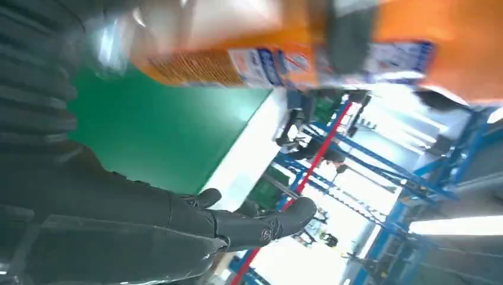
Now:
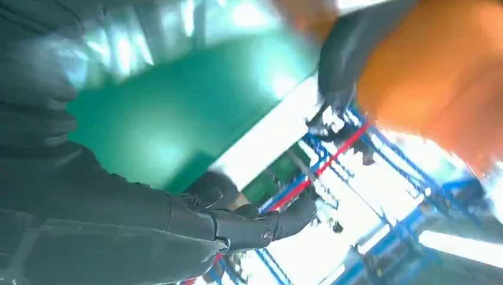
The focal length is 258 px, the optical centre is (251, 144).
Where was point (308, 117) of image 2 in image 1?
[275, 136]
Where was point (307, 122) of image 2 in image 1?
[277, 139]
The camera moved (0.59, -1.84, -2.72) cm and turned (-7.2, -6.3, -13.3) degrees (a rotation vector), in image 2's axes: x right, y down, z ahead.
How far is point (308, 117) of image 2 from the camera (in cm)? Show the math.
In image 1: (275, 136)
Lens distortion: small
Without the rotation = (275, 136) rotated by (7.2, 6.3, 13.3) degrees = (309, 112)
Parallax in y = 112 - 117 = -5 px, too small to triangulate
Depth by eye ≈ 120.8 cm
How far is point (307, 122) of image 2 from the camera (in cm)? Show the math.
In image 1: (277, 139)
Lens distortion: small
Without the rotation = (277, 139) rotated by (7.2, 6.3, 13.3) degrees = (311, 116)
Parallax in y = 116 - 122 = -6 px, too small to triangulate
Depth by eye ≈ 122.9 cm
